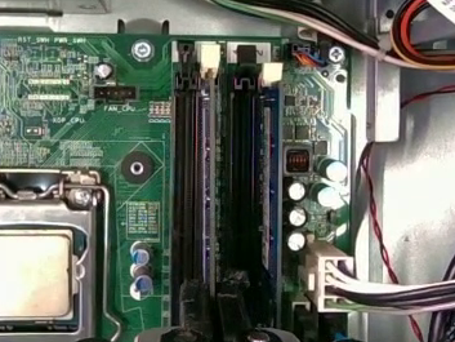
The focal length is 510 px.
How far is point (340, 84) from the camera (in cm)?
19.3
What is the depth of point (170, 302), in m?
0.18
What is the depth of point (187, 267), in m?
0.17
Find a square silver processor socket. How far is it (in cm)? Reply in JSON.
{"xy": [29, 262], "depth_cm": 18.1}
